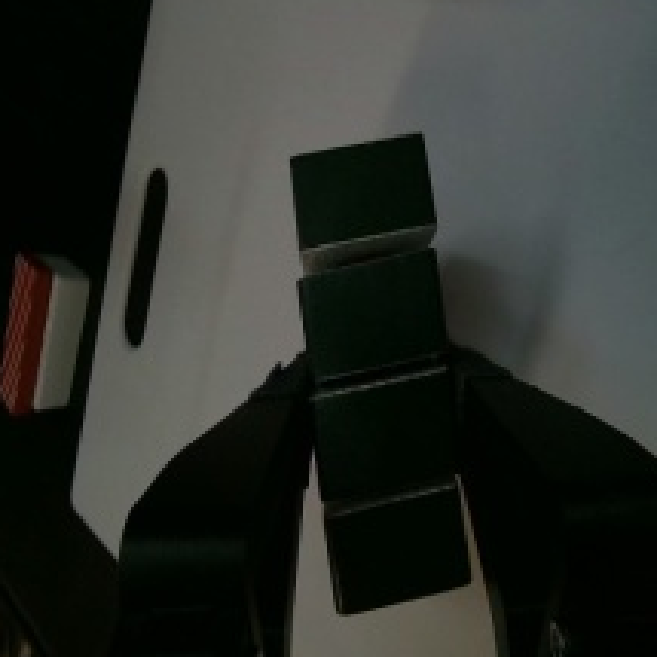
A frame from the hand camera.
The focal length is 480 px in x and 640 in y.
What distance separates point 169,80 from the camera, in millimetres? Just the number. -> 291
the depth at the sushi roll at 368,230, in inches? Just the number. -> 4.5
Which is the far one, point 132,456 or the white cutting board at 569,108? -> point 132,456
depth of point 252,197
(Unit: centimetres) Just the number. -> 25.0
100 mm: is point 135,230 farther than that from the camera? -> yes
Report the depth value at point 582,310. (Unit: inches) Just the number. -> 6.3
